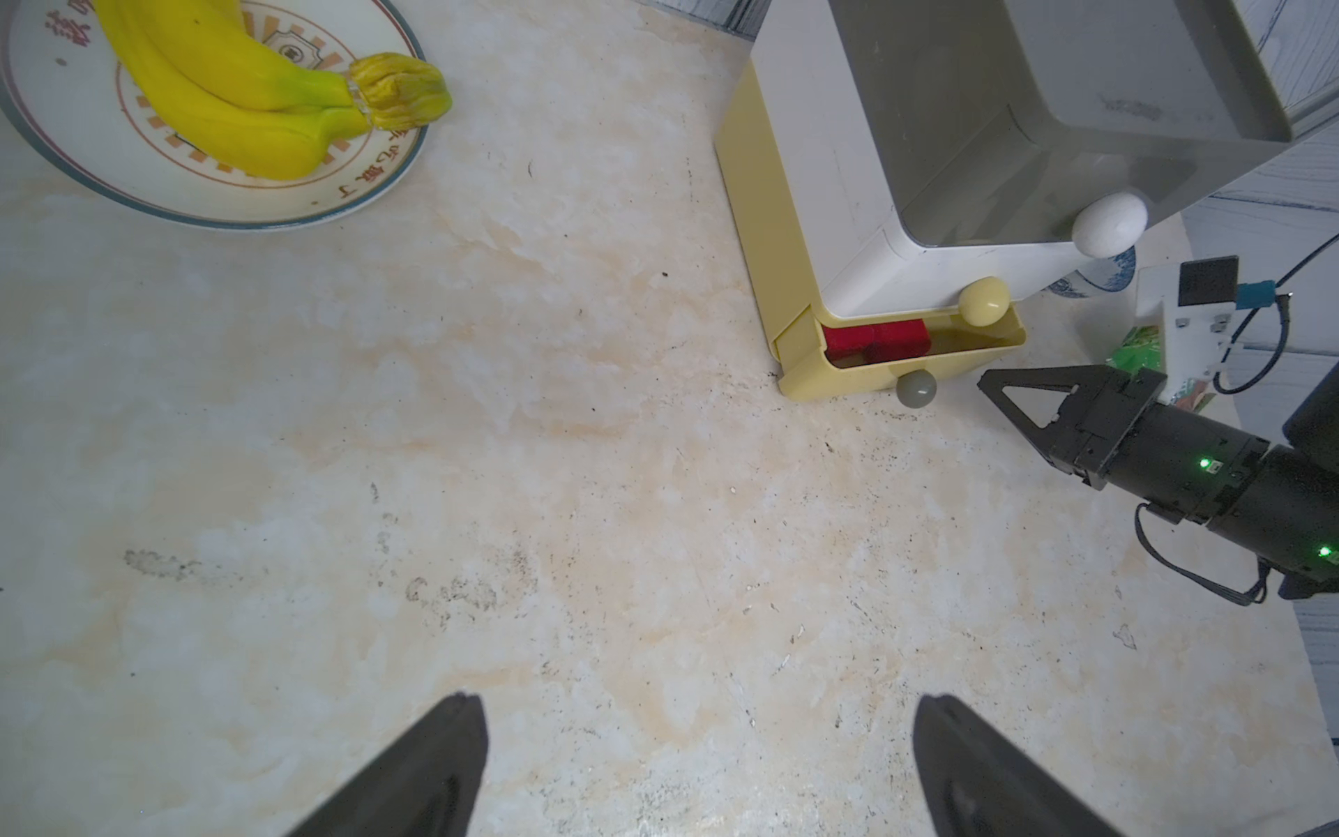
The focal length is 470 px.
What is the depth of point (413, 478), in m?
0.268
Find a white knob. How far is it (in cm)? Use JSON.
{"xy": [1113, 219], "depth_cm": 22.9}
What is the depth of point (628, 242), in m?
0.348
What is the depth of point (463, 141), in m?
0.323
